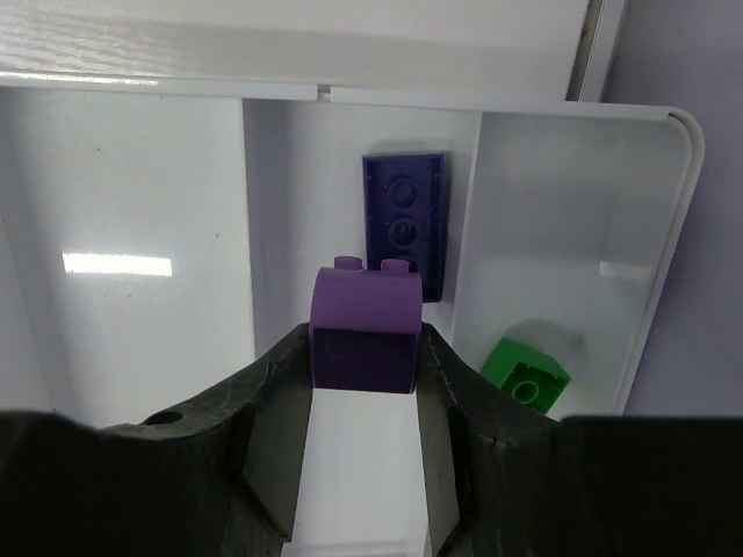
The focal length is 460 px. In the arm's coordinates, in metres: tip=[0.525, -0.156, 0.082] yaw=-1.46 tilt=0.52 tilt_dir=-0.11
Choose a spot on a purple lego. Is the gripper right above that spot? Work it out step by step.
Purple lego: at (366, 313)
Spot straight below the gripper: (364, 332)
Error right in the picture ≈ -0.001 m
Error up in the picture ≈ 0.012 m
Picture right, in the arm's axes = (cos(yaw), sin(yaw)) = (cos(-1.46), sin(-1.46)) = (0.111, -0.994)
Picture up, in the arm's axes = (-sin(yaw), cos(yaw)) = (0.994, 0.111)
Move = error right * picture right + error up * picture up = -0.001 * (0.111, -0.994) + 0.012 * (0.994, 0.111) = (0.012, 0.002) m
Target = tip + move = (0.525, -0.156) + (0.012, 0.002) = (0.537, -0.154) m
Length of the move = sqrt(0.012^2 + 0.002^2) = 0.012 m
Lined up (within 0.02 m)? 0.012 < 0.02, so yes
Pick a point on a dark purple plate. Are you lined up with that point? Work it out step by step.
Dark purple plate: at (404, 224)
Spot straight below the gripper: (364, 332)
Error right in the picture ≈ 0.020 m
Error up in the picture ≈ 0.024 m
Picture right, in the arm's axes = (cos(yaw), sin(yaw)) = (cos(-1.46), sin(-1.46)) = (0.111, -0.994)
Picture up, in the arm's axes = (-sin(yaw), cos(yaw)) = (0.994, 0.111)
Move = error right * picture right + error up * picture up = 0.020 * (0.111, -0.994) + 0.024 * (0.994, 0.111) = (0.026, -0.017) m
Target = tip + move = (0.525, -0.156) + (0.026, -0.017) = (0.551, -0.173) m
Length of the move = sqrt(0.026^2 + (-0.017)^2) = 0.031 m
Lined up (within 0.02 m)? 0.031 >= 0.02, so no
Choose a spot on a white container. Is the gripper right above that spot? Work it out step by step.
White container: at (684, 139)
Spot straight below the gripper: (364, 332)
Error right in the picture ≈ 0.117 m
Error up in the picture ≈ 0.057 m
Picture right, in the arm's axes = (cos(yaw), sin(yaw)) = (cos(-1.46), sin(-1.46)) = (0.111, -0.994)
Picture up, in the arm's axes = (-sin(yaw), cos(yaw)) = (0.994, 0.111)
Move = error right * picture right + error up * picture up = 0.117 * (0.111, -0.994) + 0.057 * (0.994, 0.111) = (0.070, -0.110) m
Target = tip + move = (0.525, -0.156) + (0.070, -0.110) = (0.595, -0.266) m
Length of the move = sqrt(0.070^2 + (-0.110)^2) = 0.130 m
Lined up (within 0.02 m)? 0.130 >= 0.02, so no
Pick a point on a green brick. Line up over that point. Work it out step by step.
Green brick: at (524, 377)
Spot straight below the gripper: (364, 332)
Error right in the picture ≈ 0.077 m
Error up in the picture ≈ -0.052 m
Picture right, in the arm's axes = (cos(yaw), sin(yaw)) = (cos(-1.46), sin(-1.46)) = (0.111, -0.994)
Picture up, in the arm's axes = (-sin(yaw), cos(yaw)) = (0.994, 0.111)
Move = error right * picture right + error up * picture up = 0.077 * (0.111, -0.994) + (-0.052) * (0.994, 0.111) = (-0.043, -0.082) m
Target = tip + move = (0.525, -0.156) + (-0.043, -0.082) = (0.482, -0.238) m
Length of the move = sqrt((-0.043)^2 + (-0.082)^2) = 0.093 m
Lined up before the move (within 0.02 m)? 0.093 >= 0.02, so no
